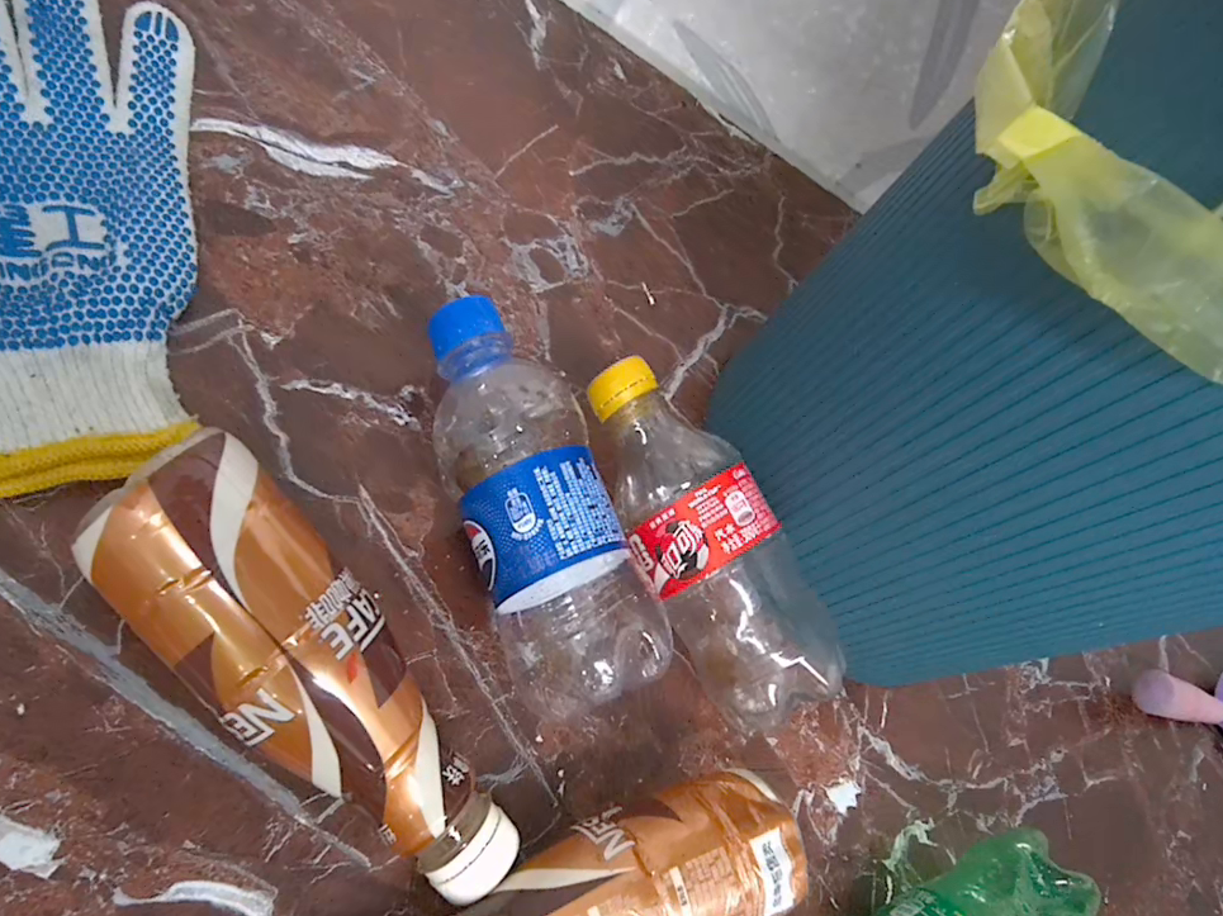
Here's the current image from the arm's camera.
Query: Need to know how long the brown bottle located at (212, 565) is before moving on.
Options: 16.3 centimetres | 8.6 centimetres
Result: 16.3 centimetres
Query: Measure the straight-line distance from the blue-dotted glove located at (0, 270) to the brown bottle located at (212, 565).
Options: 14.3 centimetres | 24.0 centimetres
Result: 14.3 centimetres
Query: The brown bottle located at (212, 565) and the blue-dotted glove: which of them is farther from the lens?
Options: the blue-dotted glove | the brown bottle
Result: the blue-dotted glove
